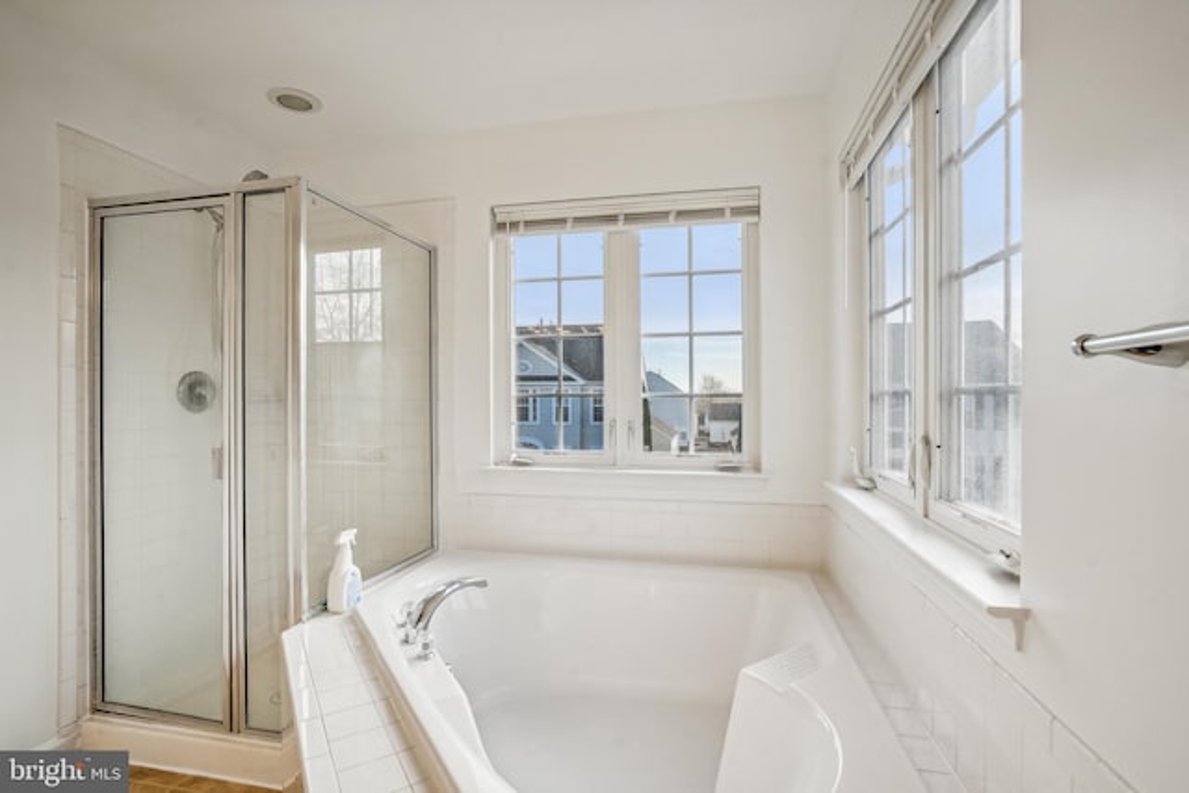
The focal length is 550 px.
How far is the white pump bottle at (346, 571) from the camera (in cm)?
176.5
